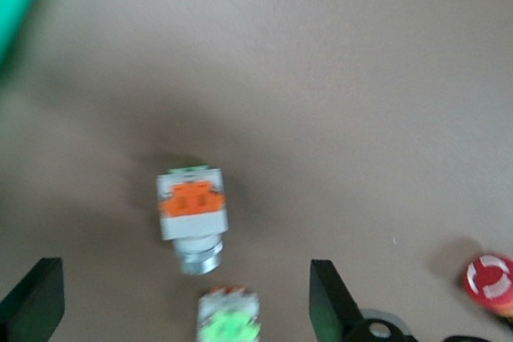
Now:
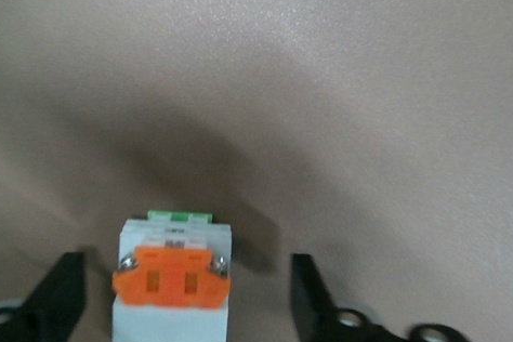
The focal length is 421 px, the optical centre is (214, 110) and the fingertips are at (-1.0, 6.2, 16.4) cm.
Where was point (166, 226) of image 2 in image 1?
[182, 175]
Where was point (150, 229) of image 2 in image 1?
[174, 178]
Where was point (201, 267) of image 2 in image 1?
[205, 190]
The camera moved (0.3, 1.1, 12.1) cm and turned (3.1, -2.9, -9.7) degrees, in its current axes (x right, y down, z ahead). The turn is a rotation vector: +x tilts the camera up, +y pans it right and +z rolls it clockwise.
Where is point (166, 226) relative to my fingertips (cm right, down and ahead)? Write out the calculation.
Match in image 1: (182, 175)
Lens distortion: small, but the shift is too small to rely on once the turn is undone
Depth ≈ 15.0 cm
Right of the camera = (x - centre x) · depth / focal length = (166 - 214) · 15.0 / 421 = -1.7 cm
Down from the camera = (y - centre y) · depth / focal length = (226 - 110) · 15.0 / 421 = 4.1 cm
From the fingertips = (right, down, depth) - fingertips = (-1.7, 4.1, 15.0) - (-1.0, 6.2, 16.4) = (-0.7, -2.1, -1.4) cm
Would the fingertips close on that exact spot? no
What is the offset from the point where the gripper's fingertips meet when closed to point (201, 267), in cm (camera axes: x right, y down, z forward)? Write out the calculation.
Match in image 1: (205, 190)
Lens distortion: small
Corrected for the turn = (205, 190) rotated by (-3.1, 2.9, 9.7) degrees = (211, 213)
Shift in y = 213 - 267 = -54 px
Pixels from centre = 213 - 110 = 103 px
Depth = (focal length · move down - pixels from centre · move ahead) / shift = (421 · 1.1 - 103 · 12.1) / (-54) = (463.1 - 1246.3) / (-54) = -783.2 / (-54) = 14.5 cm
Right of the camera = (x - centre x) · depth / focal length = (201 - 214) · 14.5 / 421 = -0.4 cm
Down from the camera = (y - centre y) · depth / focal length = (267 - 110) · 14.5 / 421 = 5.4 cm
From the fingertips = (right, down, depth) - fingertips = (-0.4, 5.4, 14.5) - (-1.0, 6.2, 16.4) = (0.6, -0.8, -1.9) cm
Would the fingertips close on that exact spot? yes
